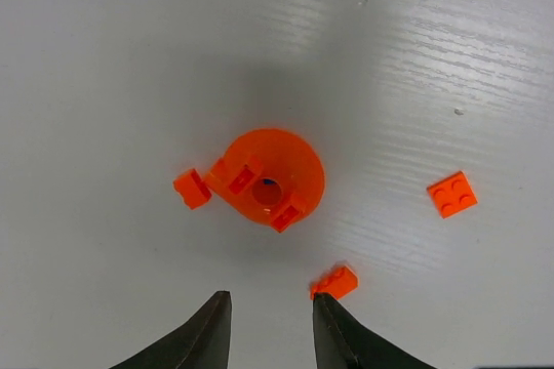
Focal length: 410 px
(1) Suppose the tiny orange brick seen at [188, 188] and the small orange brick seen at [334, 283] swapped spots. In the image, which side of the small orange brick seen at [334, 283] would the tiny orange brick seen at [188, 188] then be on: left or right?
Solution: Right
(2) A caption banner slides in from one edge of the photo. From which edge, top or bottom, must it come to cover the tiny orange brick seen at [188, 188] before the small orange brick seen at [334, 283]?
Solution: Top
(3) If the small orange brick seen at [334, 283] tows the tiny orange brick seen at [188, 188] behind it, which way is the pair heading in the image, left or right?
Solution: Right
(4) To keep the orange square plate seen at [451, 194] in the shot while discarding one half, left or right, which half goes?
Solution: Left
